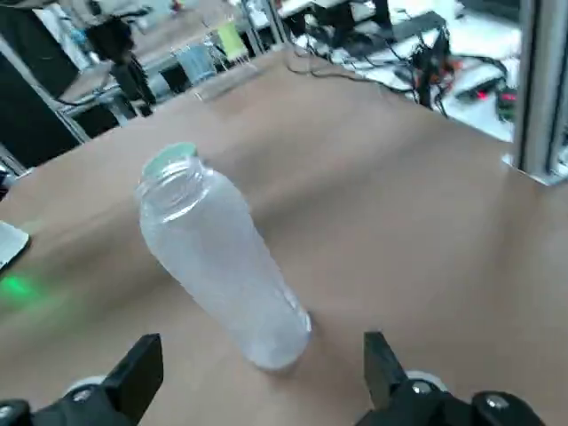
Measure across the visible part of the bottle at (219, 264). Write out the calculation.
Real size: about 7.9 cm
Edges: (188, 292), (257, 231)
Size in pixels = sqrt((257 - 188)^2 + (292 - 231)^2) = 92 px
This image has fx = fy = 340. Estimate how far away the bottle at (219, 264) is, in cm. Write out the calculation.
Depth = focal length * real size / size in pixels = 340 * 7.9 / 92 = 29.2 cm
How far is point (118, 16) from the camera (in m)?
0.54
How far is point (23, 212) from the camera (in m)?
1.02
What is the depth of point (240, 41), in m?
1.10
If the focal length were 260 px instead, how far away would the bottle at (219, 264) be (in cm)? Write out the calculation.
Depth = focal length * real size / size in pixels = 260 * 7.9 / 92 = 22.3 cm
